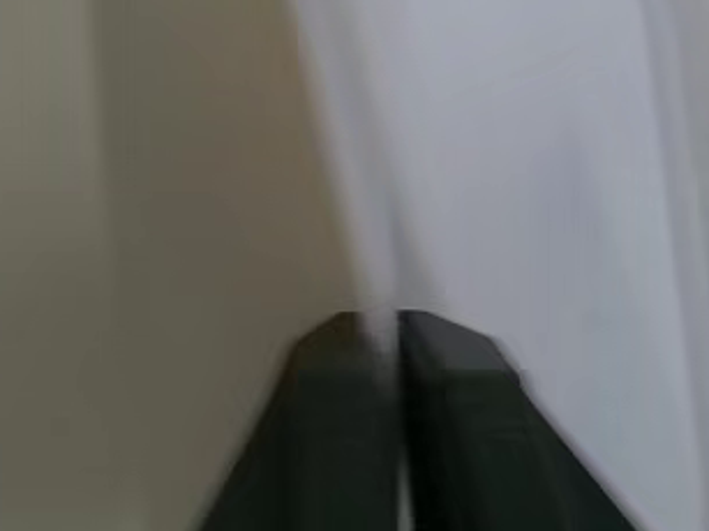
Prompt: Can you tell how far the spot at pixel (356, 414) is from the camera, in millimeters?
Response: The camera is 69mm from the spot at pixel (356, 414).

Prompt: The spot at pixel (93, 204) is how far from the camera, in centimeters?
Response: Estimated at 11.1cm.

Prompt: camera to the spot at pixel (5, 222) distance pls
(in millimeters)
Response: Approximately 107mm.

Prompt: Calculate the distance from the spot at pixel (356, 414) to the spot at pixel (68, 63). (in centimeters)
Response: roughly 6.6cm

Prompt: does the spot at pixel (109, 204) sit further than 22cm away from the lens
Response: no

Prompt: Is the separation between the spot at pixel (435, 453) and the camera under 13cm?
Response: yes

